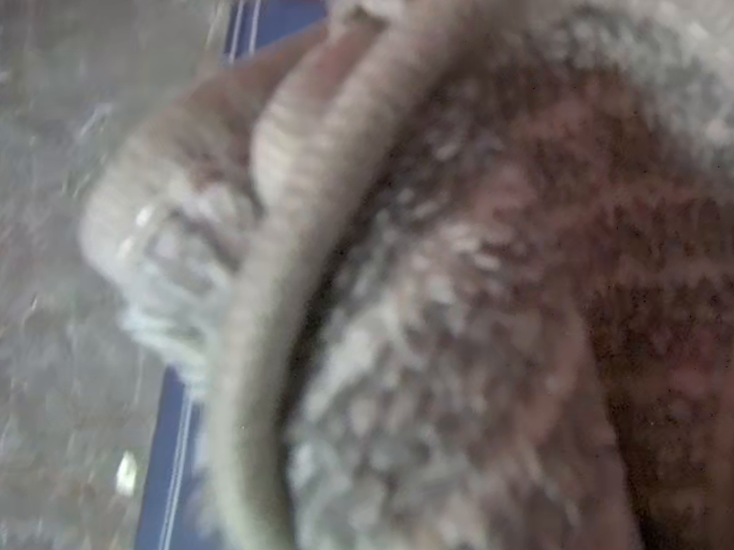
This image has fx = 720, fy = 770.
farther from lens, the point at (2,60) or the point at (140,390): the point at (2,60)
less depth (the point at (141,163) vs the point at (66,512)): the point at (141,163)
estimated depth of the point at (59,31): 0.20 m
